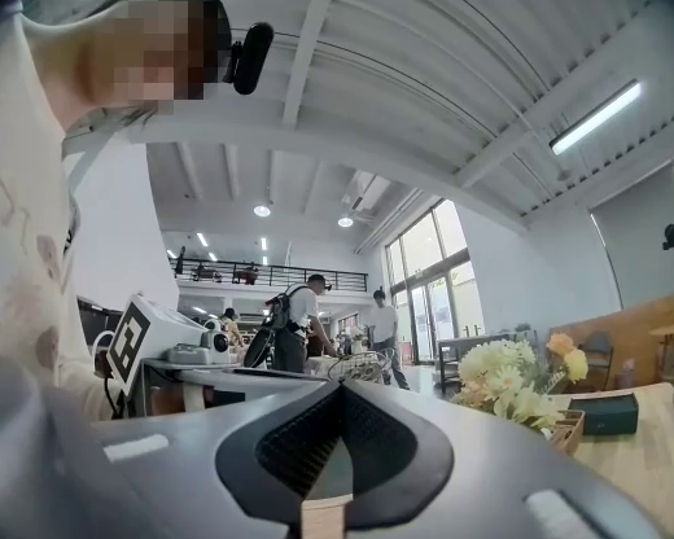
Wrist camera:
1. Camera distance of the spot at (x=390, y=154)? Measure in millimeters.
1694 mm.
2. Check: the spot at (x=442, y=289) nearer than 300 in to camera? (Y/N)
Y.
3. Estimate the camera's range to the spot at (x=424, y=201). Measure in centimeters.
525.1 cm.
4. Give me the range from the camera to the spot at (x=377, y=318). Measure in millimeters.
3137 mm.
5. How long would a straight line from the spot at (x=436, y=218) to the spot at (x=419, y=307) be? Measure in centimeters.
266.4 cm.
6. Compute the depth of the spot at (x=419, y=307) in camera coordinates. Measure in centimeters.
542.3 cm.
